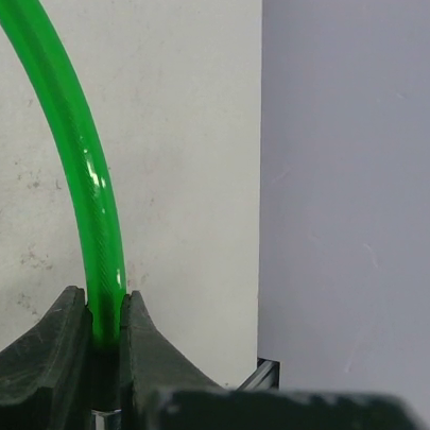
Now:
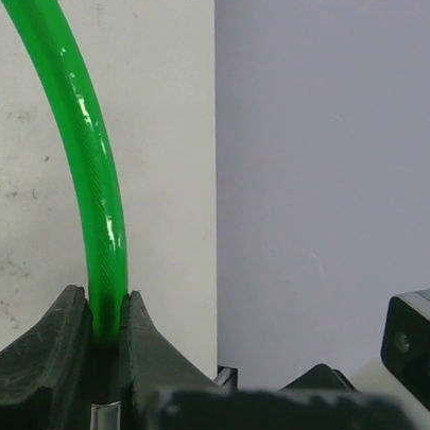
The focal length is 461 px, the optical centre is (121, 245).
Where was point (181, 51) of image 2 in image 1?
[222, 27]
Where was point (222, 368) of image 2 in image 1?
[263, 361]
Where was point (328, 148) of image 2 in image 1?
[386, 130]
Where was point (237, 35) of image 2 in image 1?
[287, 7]
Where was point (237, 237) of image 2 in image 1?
[282, 225]
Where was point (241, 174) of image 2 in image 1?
[288, 159]
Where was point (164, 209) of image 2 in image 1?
[201, 197]
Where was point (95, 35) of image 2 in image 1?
[125, 13]
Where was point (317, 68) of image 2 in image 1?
[377, 41]
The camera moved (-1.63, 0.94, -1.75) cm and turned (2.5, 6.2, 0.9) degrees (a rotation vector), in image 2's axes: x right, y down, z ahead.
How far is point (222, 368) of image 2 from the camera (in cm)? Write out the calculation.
In image 1: (263, 361)
Lens distortion: small
With the camera's turn undone = (263, 361) rotated by (-2.5, -6.2, -0.9) degrees = (213, 377)
Disparity in x = 213 - 222 = -9 px, too small to triangulate
Estimated depth ≈ 72.0 cm
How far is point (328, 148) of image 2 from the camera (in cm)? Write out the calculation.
In image 1: (386, 130)
Lens distortion: small
With the camera's turn undone = (386, 130) rotated by (-2.5, -6.2, -0.9) degrees = (320, 153)
Disparity in x = 320 - 328 = -8 px, too small to triangulate
Estimated depth ≈ 56.2 cm
